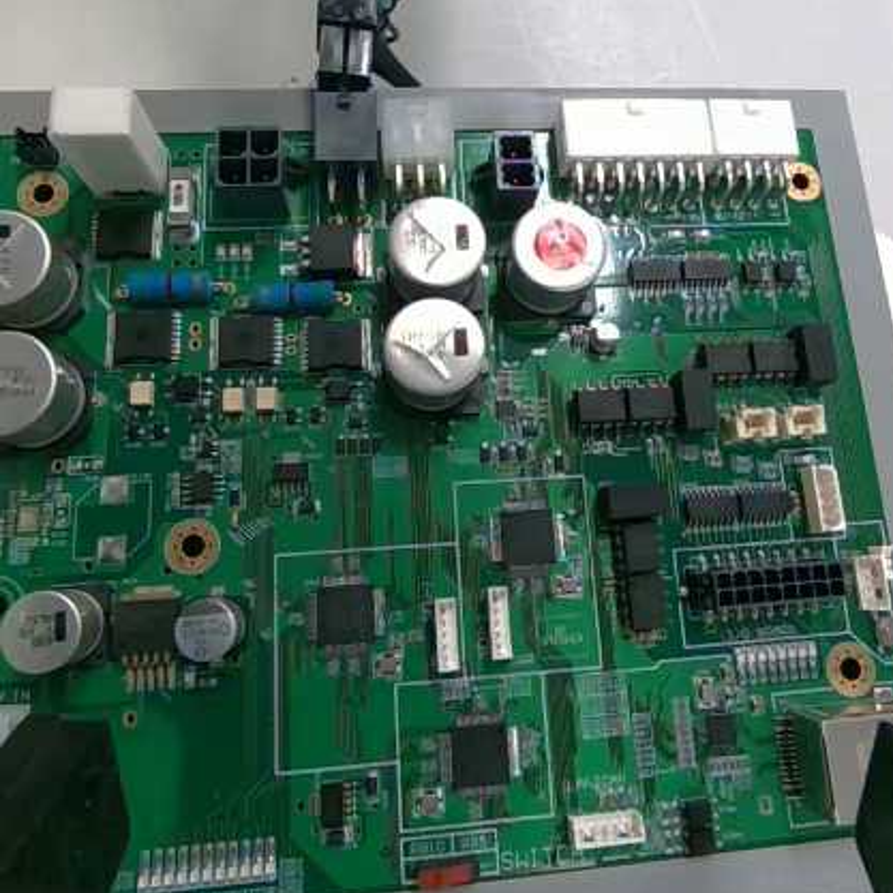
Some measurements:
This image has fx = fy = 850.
the white connector block near [106, 144] breadth (centimetres) ... 1.9
the white connector block near [106, 144] depth estimate (centimetres) ... 14.4
